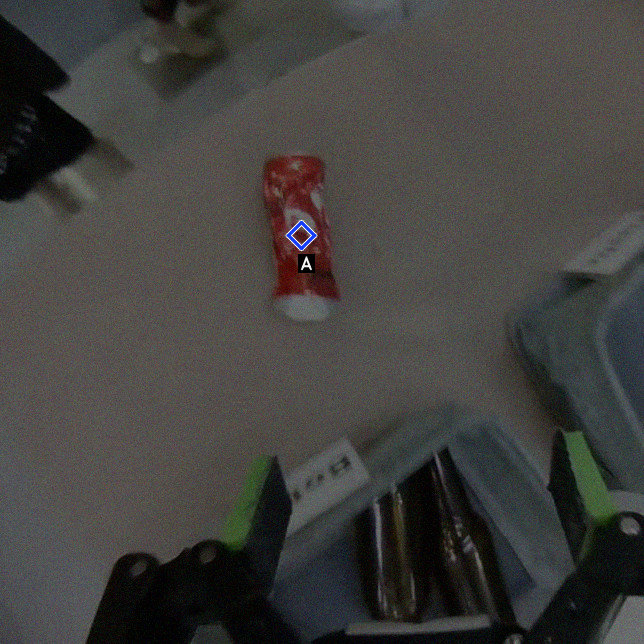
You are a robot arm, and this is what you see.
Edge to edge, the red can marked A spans 4.4 cm.
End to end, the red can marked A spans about 12.7 cm.
